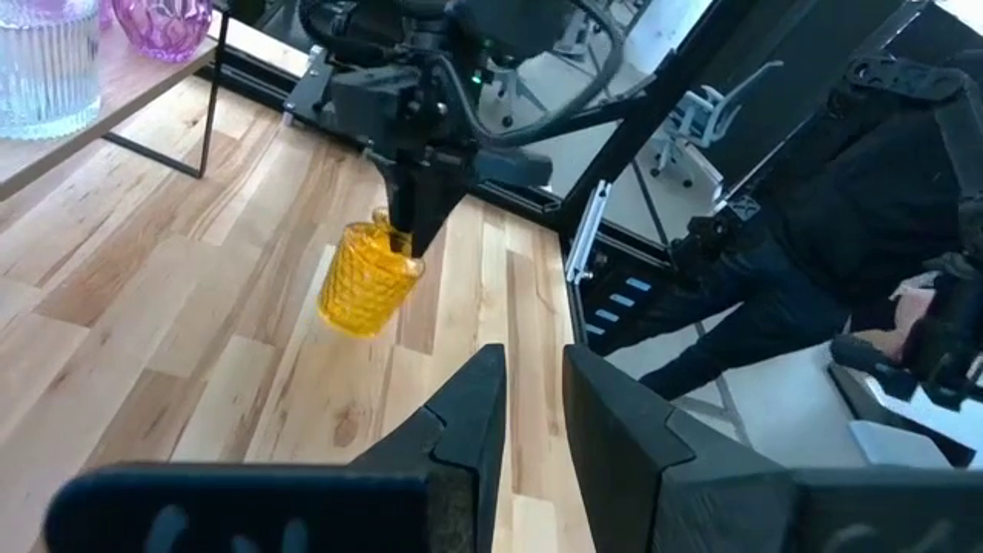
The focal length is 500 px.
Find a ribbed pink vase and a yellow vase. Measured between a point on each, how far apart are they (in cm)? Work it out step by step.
Ribbed pink vase: at (165, 23), depth ≈ 34.9 cm
Yellow vase: at (374, 274), depth ≈ 38.2 cm
Gap in the image plane ≈ 22.6 cm
Depth gap = 38.2 − 34.9 = 3.3 cm
Distance = √(gap in the image plane² + depth gap²) = √(22.6² + 3.3²) = 22.8 cm
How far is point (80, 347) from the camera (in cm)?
35.0
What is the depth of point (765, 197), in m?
0.785
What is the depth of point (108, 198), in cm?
44.1
